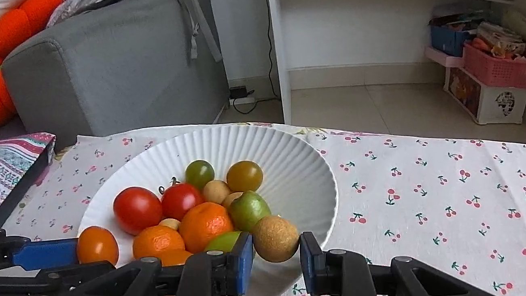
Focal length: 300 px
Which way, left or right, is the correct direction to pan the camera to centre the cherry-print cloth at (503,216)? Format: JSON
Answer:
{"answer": "right"}
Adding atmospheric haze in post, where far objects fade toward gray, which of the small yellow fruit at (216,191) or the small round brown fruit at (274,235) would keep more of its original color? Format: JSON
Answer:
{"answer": "the small round brown fruit"}
